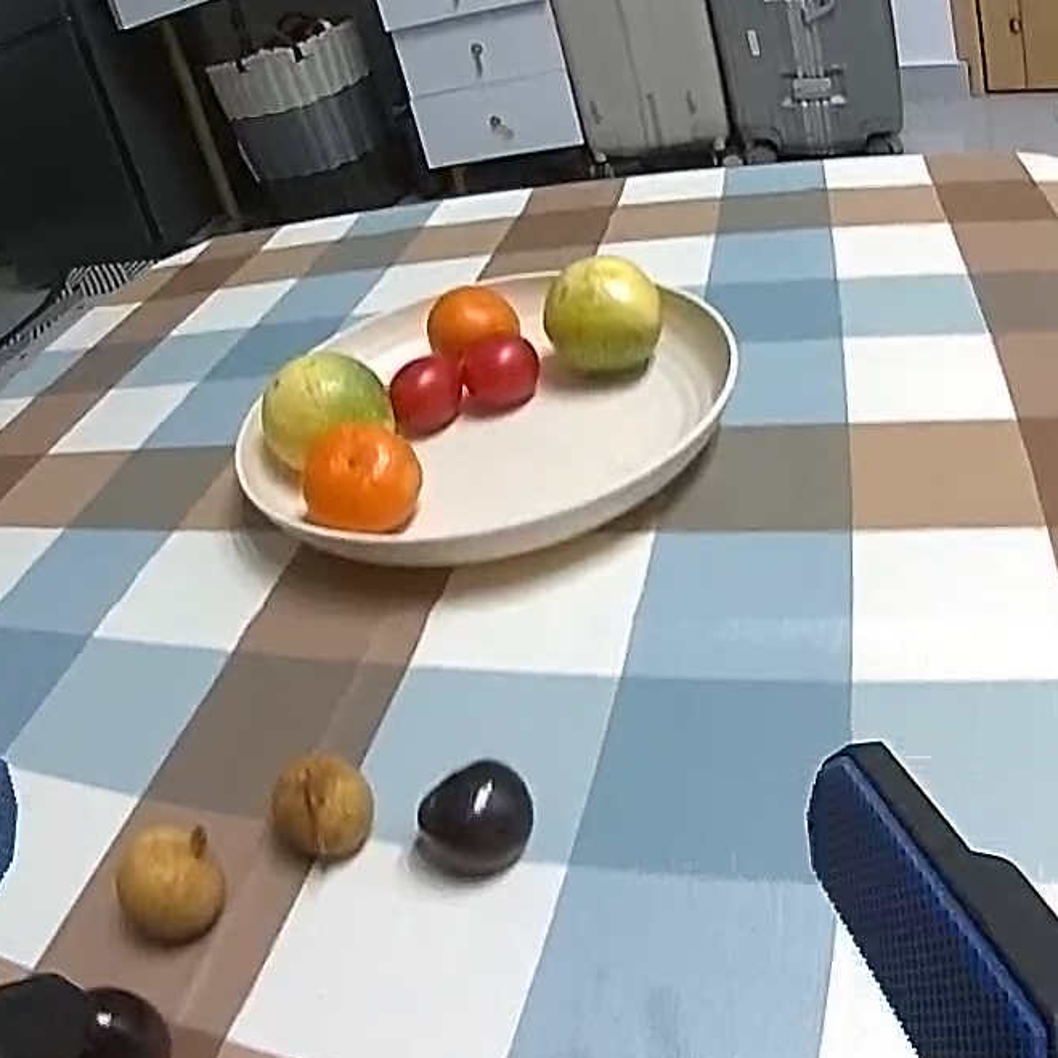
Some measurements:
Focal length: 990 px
Query: Suppose a camera move to centre the orange at (362, 474) is too large. Which side of centre will the orange at (362, 474) end up on, right or left?
Result: Right.
Query: So that the arms' paths don't cross, which object should the left-hand arm in the image handle, the brown fruit at (317, 808) or the red tomato at (504, 373)?
Result: The brown fruit.
Query: If the rule is 'grab the orange at (362, 474) unless it is farther from the camera than the brown fruit at (317, 808)', should the orange at (362, 474) be grabbed?
Result: No.
Query: Want the orange at (362, 474) farther from the image centre? Push it from which side, left or right?
Result: Right.
Query: Would the camera flash's light be weaker by the time it reached the brown fruit at (317, 808) than at the red tomato at (504, 373)?
Result: No.
